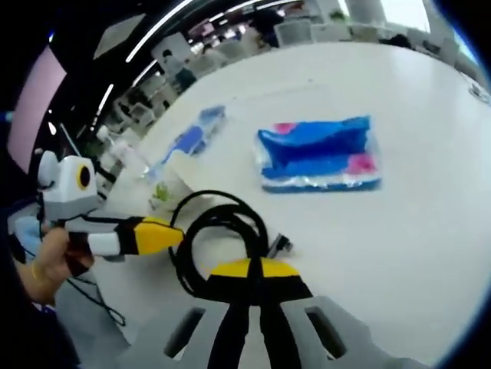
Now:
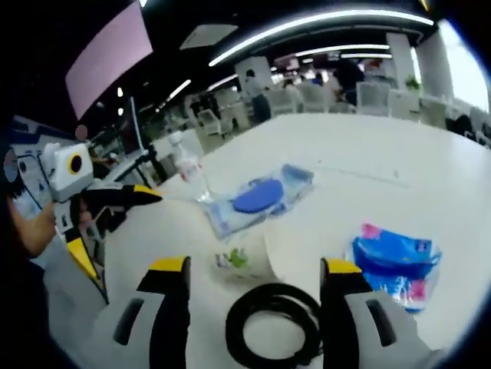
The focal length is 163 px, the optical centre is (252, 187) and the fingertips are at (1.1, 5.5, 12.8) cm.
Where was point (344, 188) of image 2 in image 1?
[257, 107]
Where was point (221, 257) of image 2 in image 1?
[152, 200]
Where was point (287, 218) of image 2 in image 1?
[208, 151]
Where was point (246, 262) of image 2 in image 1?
[167, 191]
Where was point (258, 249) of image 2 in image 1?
[171, 174]
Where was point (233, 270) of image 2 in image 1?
[163, 206]
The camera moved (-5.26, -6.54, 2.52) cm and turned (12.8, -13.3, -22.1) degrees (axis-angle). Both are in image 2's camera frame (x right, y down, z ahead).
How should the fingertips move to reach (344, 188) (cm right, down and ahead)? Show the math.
Same point in image 1: (257, 107)
Lens distortion: too large to triangulate
Depth by eye ≈ 28.0 cm
Right of the camera ≈ 17.6 cm
Down from the camera ≈ 0.2 cm
From the fingertips = (right, down, depth) − fingertips = (17.6, 0.2, 28.0) − (1.1, 5.5, 12.8) = (16.5, -5.3, 15.2) cm
Between the fingers? no
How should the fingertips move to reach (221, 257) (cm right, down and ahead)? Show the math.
Same point in image 1: (152, 200)
Lens distortion: too large to triangulate
Depth by eye ≈ 17.4 cm
Right of the camera ≈ -3.7 cm
Down from the camera ≈ 8.1 cm
From the fingertips = (right, down, depth) − fingertips = (-3.7, 8.1, 17.4) − (1.1, 5.5, 12.8) = (-4.8, 2.6, 4.6) cm
Between the fingers? no
